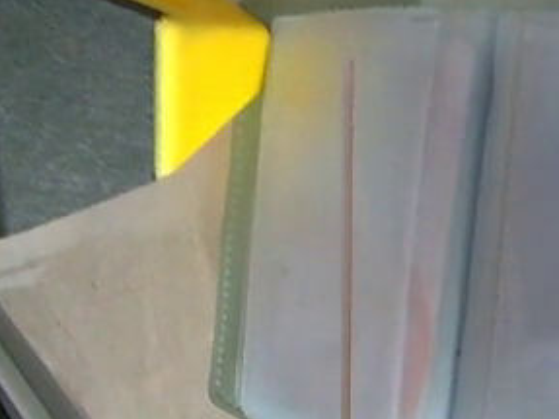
What distance separates the spot at pixel column 501, row 347 from the camera in centimetres? Round it. Leave out the unit.
14

What distance separates the spot at pixel column 55, row 137 from the camera in centimetres? Round it. Leave out the unit.
15

What distance separates the spot at pixel column 289, row 258 from the camera in centimetres? Round it. Leave out the unit.
18

